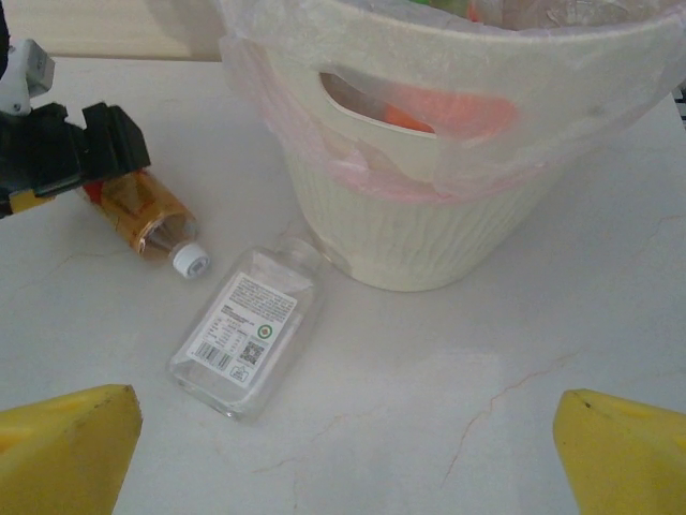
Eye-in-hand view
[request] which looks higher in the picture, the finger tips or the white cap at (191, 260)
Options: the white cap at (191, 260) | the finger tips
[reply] the white cap at (191, 260)
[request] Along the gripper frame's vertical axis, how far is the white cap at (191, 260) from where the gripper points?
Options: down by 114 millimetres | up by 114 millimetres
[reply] down by 114 millimetres
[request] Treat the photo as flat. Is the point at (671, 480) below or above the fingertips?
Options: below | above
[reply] below
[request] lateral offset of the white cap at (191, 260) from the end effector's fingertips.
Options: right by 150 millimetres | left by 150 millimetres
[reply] left by 150 millimetres
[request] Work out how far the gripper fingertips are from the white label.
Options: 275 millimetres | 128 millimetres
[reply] 275 millimetres
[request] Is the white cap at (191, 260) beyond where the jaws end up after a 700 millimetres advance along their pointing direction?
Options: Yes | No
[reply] No
